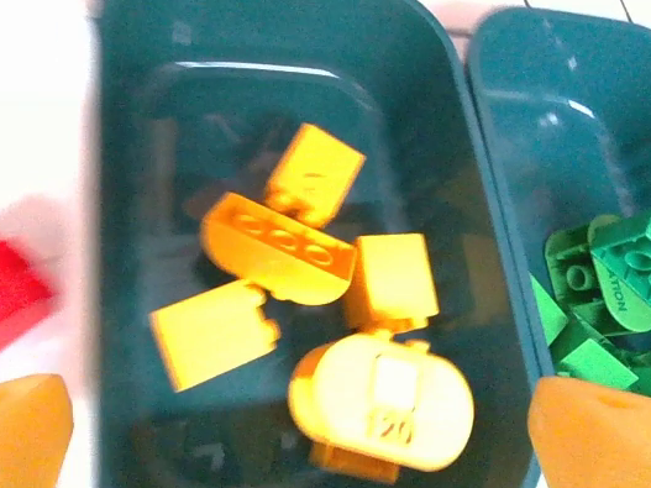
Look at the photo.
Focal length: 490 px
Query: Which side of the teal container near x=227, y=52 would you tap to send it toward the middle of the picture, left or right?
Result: left
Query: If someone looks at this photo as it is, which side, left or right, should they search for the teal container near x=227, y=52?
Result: left
